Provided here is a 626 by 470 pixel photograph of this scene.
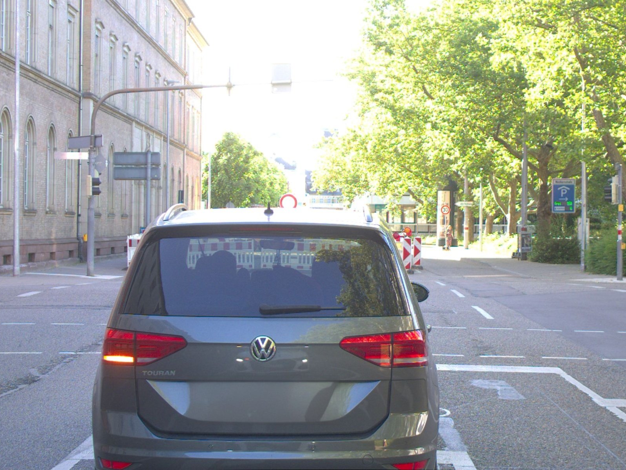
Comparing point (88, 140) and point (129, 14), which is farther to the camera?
point (129, 14)

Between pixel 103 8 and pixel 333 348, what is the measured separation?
142ft

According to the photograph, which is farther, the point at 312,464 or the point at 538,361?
the point at 538,361

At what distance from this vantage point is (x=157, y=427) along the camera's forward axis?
6.09 metres

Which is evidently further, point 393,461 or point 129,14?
point 129,14

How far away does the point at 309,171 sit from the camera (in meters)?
43.7

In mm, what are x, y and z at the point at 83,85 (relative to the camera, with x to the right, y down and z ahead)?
(-8001, -5153, 46777)

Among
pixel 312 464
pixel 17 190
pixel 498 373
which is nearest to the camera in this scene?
pixel 312 464

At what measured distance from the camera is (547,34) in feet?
152

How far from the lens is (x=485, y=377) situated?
44.4 ft

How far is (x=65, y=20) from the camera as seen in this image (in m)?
43.8

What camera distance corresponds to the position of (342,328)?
242 inches

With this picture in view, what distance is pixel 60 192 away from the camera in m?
42.8

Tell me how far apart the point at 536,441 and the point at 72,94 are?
36.5 metres

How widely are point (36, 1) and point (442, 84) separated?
2785 centimetres

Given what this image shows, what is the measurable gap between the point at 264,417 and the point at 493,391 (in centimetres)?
658

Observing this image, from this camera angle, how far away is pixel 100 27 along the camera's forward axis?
4769 cm

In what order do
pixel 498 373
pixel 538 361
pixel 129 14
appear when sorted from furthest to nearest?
pixel 129 14, pixel 538 361, pixel 498 373

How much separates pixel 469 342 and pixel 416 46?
151 ft

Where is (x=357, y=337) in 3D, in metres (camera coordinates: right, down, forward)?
(0.20, 0.47, 6.18)

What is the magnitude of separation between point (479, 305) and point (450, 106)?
40.6 meters

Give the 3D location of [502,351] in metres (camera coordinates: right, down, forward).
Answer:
(2.30, 1.41, 16.24)

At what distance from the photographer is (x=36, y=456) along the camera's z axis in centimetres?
891
